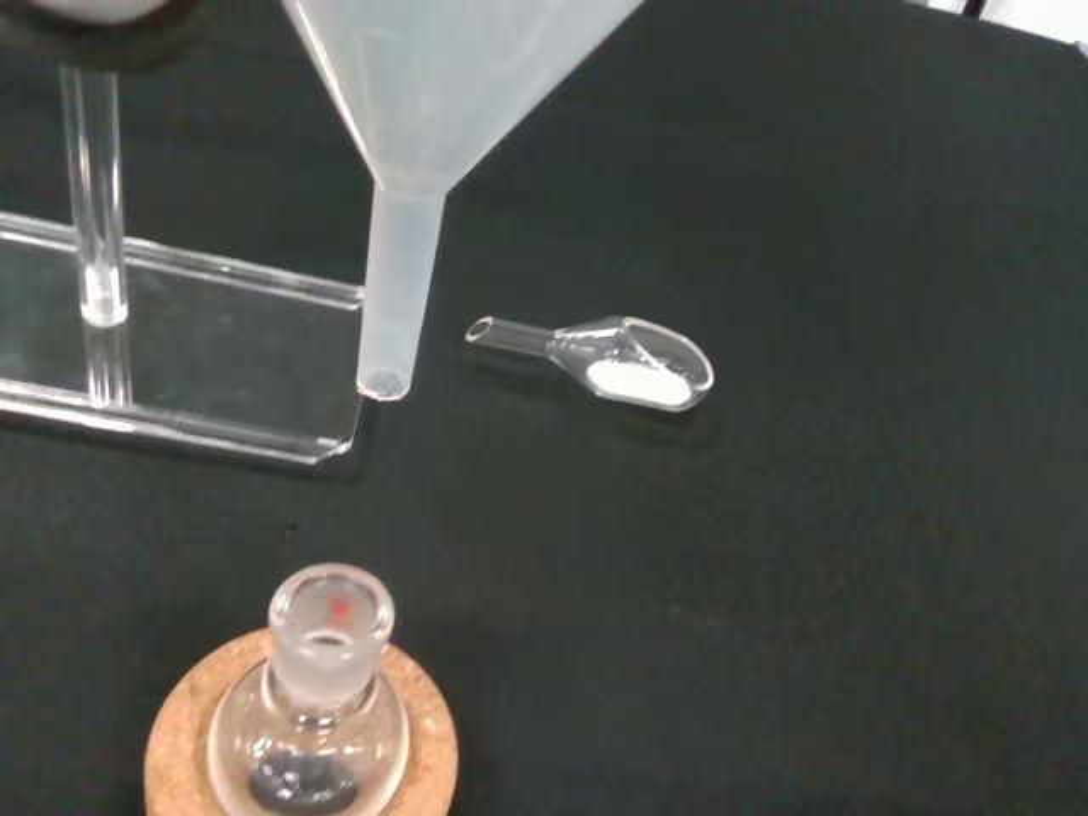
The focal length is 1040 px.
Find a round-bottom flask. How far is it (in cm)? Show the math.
Position in the image: (308, 738)
Opposite edges: (232, 690), (393, 690)
Size in the image = 393 − 232 = 161 px
Physical size ≈ 4.0 cm
Depth = focal length × physical size / size in the image = 1040 × 4.0 / 161 = 25.8 cm
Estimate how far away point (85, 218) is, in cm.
35.9
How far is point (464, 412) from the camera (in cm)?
41.4
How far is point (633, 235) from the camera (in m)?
0.537
